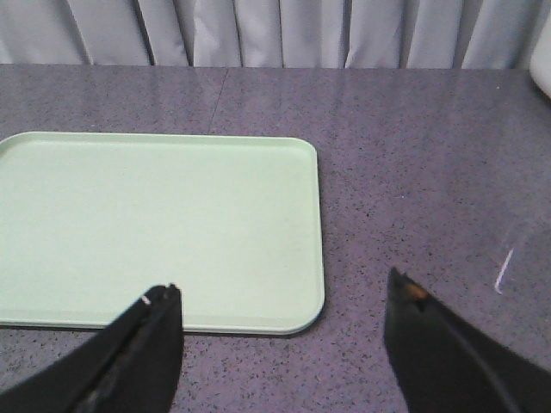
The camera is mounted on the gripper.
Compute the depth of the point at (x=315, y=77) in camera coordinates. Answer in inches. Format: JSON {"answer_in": 26.4}
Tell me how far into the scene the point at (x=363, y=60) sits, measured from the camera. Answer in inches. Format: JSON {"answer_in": 26.9}
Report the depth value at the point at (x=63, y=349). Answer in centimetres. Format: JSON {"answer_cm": 31.4}
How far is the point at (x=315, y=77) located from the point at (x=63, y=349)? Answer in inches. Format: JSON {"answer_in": 20.3}
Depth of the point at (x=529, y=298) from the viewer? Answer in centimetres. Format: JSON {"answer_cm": 34.3}
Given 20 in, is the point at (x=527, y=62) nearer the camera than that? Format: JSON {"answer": false}
